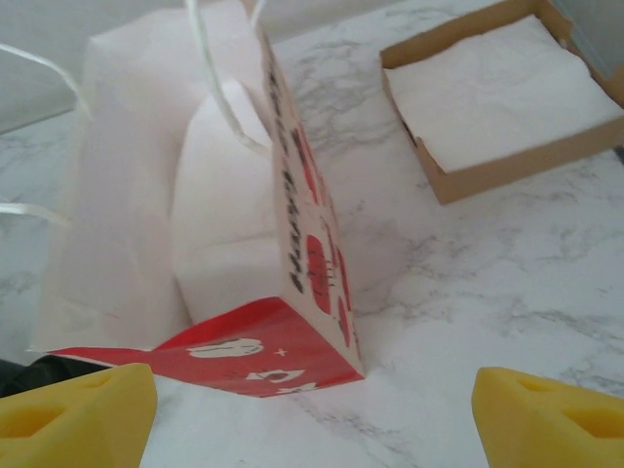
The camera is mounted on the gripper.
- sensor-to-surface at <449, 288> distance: 38 centimeters
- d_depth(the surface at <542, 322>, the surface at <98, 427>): 27 centimeters
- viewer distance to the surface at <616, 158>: 40 centimeters
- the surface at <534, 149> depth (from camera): 37 centimeters
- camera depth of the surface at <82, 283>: 19 centimeters
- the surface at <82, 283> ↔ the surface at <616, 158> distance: 49 centimeters
